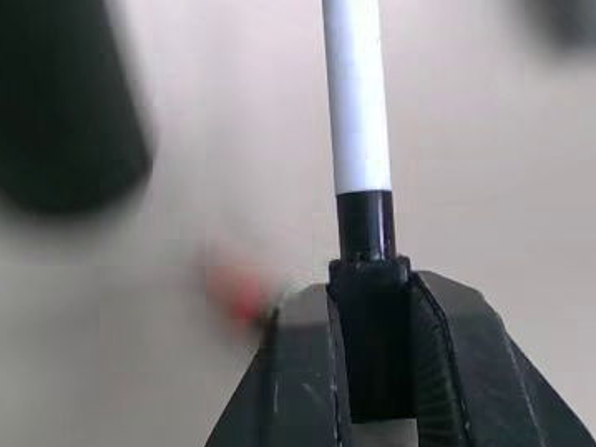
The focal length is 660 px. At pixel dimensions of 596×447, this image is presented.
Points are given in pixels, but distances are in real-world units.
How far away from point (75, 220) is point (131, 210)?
0.059 feet

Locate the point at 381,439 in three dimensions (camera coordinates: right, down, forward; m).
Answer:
(0.011, 0.030, 0.090)

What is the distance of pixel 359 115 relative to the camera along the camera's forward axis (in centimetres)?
10.2

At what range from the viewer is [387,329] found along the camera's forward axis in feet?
0.311

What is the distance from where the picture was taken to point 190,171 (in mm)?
224

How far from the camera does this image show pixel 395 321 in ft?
0.312

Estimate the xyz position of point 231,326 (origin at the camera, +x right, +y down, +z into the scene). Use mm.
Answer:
(-19, 31, 194)

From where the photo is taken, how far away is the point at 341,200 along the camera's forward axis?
0.103 metres

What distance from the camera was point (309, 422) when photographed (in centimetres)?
6.4

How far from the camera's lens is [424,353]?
0.083 meters

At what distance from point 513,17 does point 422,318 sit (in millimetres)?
202

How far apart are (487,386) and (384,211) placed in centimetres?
3.9

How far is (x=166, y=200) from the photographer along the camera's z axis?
0.220 metres

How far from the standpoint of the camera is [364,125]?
0.335ft

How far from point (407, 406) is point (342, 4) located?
0.061 metres

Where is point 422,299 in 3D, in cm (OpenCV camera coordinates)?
(1.7, 1.0, 8.9)

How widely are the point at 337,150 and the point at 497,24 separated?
17.6cm

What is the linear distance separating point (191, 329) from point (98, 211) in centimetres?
4.9
